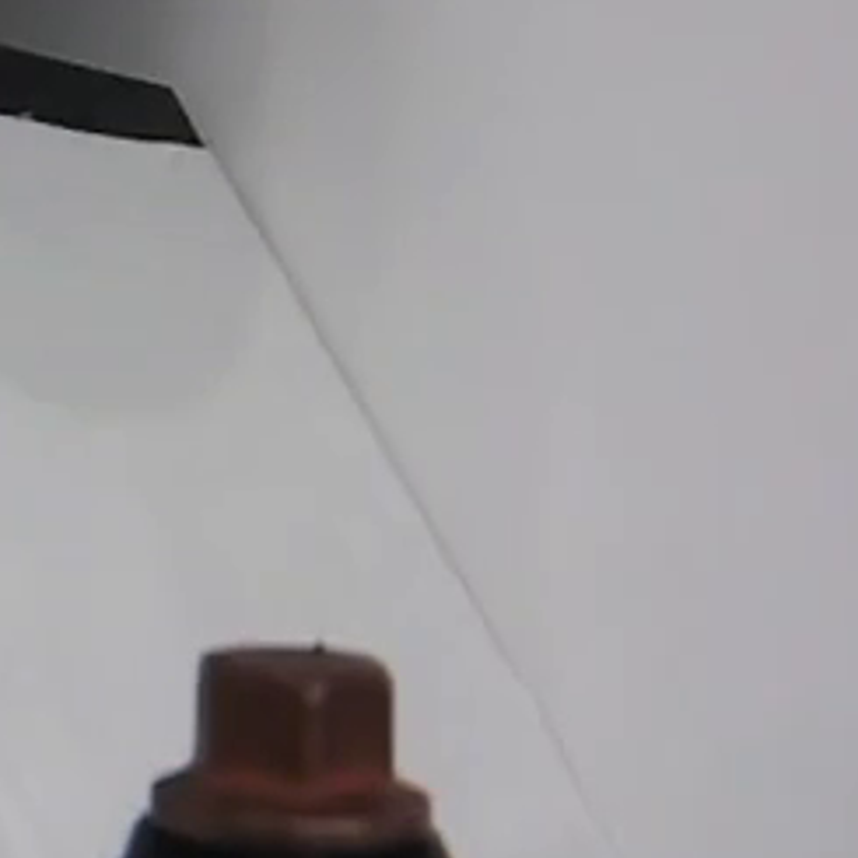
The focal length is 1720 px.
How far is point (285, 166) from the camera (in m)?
0.654
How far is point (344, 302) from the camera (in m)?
0.641
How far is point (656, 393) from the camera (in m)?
0.575
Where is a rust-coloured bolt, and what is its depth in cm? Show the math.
Pixel: (295, 723)
Edge pixels: (290, 649), (290, 845)
Apparent size = 845 − 649 = 196 px
Real size ≈ 1.2 cm
Distance = focal length × real size ÷ apparent size = 1720 × 1.2 ÷ 196 = 10.5 cm
